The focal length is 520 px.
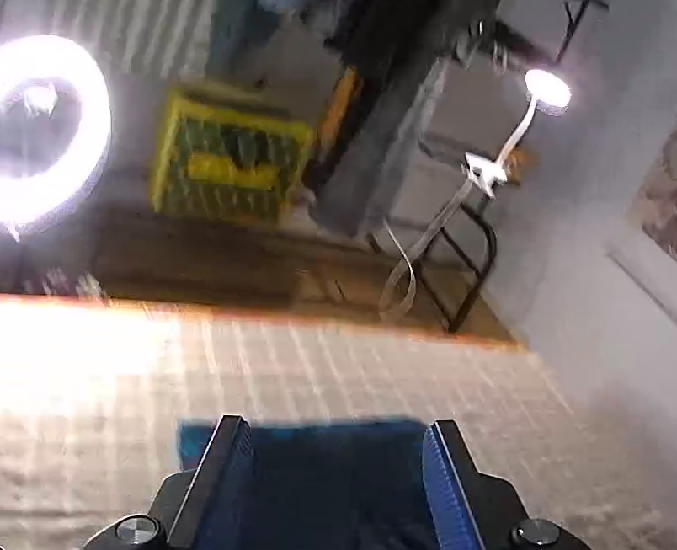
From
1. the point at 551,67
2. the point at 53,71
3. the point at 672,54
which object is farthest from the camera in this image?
the point at 672,54

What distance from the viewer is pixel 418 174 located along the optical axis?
1889 millimetres

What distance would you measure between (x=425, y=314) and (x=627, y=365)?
70.0 cm

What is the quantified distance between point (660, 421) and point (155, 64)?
1.615 metres

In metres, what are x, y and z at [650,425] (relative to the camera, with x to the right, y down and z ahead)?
(0.917, 0.428, 1.282)

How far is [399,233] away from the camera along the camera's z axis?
1678 mm

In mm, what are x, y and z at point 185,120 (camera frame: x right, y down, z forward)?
(-330, -340, 1065)

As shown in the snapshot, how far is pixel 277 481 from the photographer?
0.497m

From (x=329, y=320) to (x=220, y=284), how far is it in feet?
1.095

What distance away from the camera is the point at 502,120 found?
5.909ft

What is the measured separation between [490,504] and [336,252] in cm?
181.3

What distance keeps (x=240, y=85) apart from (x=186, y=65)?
17.2 centimetres

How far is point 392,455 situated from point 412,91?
76.1cm

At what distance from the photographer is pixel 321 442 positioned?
21.73 inches

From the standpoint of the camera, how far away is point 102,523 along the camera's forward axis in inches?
16.98

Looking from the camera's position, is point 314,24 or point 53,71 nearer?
point 53,71

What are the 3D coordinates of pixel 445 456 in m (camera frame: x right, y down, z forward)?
(0.022, 0.037, 0.100)

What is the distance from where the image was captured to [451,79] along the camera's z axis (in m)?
1.661

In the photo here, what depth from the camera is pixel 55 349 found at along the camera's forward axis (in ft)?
1.949

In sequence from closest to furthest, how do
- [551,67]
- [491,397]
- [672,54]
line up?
[491,397], [551,67], [672,54]

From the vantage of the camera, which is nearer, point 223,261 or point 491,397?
point 491,397

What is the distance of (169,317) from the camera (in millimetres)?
743

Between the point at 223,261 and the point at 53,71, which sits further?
the point at 223,261
